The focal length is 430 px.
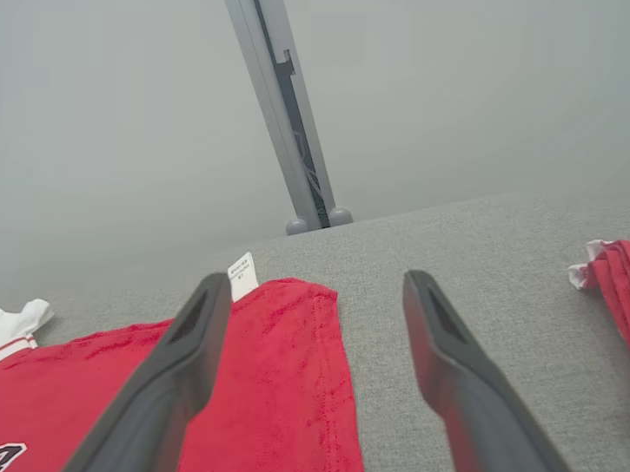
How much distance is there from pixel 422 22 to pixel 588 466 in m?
0.549

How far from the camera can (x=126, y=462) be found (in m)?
0.058

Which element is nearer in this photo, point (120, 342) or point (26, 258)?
point (120, 342)

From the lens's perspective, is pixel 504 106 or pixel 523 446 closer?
pixel 523 446

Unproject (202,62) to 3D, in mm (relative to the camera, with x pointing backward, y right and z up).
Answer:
(-612, -160, 245)

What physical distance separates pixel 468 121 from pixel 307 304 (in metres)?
0.471

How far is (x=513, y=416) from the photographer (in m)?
0.069

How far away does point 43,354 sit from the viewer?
1.071 ft

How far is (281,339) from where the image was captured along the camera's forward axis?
0.271 m

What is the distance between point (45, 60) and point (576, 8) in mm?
726

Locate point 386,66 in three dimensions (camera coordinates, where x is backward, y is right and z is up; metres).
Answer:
(-0.607, 0.099, 0.237)

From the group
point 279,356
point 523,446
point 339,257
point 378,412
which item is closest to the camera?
point 523,446

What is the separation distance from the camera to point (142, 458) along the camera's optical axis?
2.34 inches

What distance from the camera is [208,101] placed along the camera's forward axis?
64.0 cm

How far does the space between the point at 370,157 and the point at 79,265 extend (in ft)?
1.857

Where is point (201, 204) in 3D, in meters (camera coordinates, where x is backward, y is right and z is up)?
(-0.724, -0.192, 0.053)

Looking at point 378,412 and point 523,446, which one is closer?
point 523,446

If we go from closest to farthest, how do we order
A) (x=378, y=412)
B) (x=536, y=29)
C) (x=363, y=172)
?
(x=378, y=412) < (x=536, y=29) < (x=363, y=172)

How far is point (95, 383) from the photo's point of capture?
294 millimetres

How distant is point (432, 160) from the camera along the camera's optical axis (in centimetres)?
67.7

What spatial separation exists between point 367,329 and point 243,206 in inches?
19.03

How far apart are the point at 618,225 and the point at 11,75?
0.773m

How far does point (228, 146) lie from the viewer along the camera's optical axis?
26.48 inches
